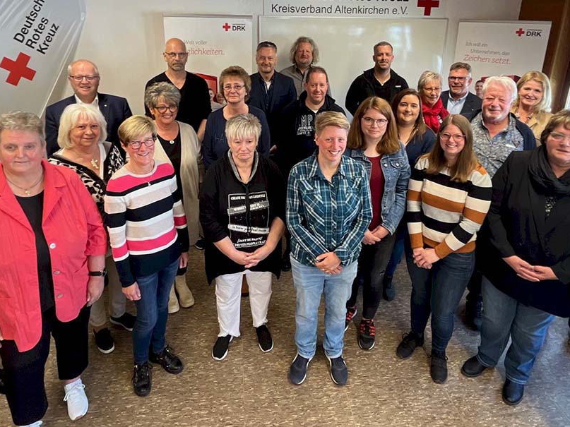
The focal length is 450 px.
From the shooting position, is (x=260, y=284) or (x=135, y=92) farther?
(x=135, y=92)

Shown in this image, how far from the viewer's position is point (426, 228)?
221cm

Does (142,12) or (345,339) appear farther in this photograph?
(142,12)

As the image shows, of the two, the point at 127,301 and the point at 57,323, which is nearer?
the point at 57,323

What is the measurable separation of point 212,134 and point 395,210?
1224 millimetres

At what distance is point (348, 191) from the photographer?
6.64 ft

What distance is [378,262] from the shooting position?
241cm

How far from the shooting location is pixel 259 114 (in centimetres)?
287

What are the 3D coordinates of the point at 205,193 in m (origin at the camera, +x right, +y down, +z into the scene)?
(-0.37, -0.09, 2.12)

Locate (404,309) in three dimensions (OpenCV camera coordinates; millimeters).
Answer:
(808, 649, 2961)

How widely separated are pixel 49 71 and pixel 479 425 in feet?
13.5

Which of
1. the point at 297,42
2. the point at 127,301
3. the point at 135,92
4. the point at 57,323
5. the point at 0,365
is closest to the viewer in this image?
the point at 57,323

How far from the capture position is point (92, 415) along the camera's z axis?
6.92ft

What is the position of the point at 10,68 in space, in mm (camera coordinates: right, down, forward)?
(-2111, -1116, 3605)

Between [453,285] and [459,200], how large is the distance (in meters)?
0.45

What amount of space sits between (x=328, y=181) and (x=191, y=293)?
1466mm

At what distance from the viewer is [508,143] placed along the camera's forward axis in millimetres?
2200

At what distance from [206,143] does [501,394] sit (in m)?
2.17

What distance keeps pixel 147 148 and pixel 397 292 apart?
81.0 inches

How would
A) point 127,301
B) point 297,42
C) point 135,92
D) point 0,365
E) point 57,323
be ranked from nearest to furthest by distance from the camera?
point 57,323 < point 0,365 < point 127,301 < point 297,42 < point 135,92

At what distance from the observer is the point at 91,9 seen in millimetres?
4479

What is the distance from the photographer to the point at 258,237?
223cm

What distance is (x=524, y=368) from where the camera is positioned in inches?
84.1
